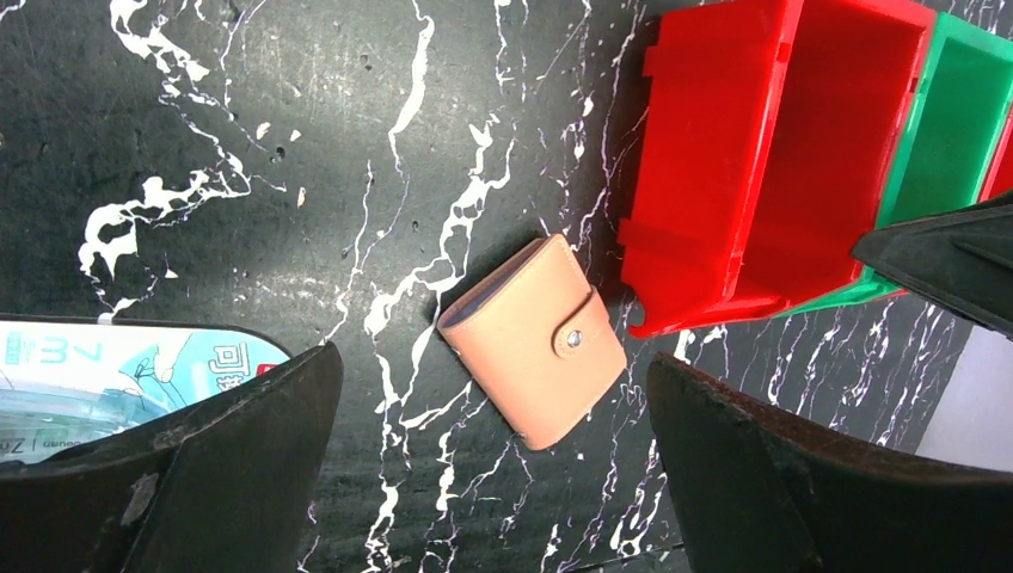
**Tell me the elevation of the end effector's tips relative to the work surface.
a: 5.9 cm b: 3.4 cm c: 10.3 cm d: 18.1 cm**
c

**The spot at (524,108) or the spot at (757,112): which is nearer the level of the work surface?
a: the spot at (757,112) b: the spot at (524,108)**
b

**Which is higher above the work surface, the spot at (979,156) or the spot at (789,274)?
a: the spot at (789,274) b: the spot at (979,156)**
b

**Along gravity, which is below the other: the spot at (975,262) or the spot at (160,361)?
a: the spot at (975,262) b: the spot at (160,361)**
b

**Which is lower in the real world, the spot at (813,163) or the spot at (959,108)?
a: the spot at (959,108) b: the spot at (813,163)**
b

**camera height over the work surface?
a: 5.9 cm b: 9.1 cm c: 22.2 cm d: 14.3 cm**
c

